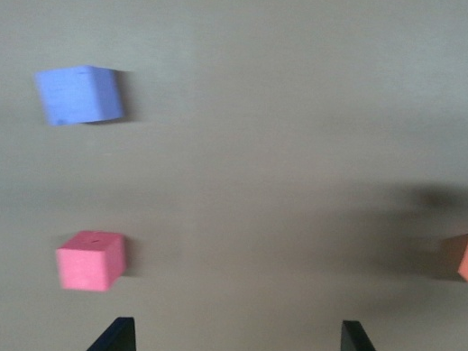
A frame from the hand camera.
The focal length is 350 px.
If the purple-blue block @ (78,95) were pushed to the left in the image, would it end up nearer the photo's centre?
no
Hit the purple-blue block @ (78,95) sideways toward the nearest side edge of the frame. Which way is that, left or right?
left
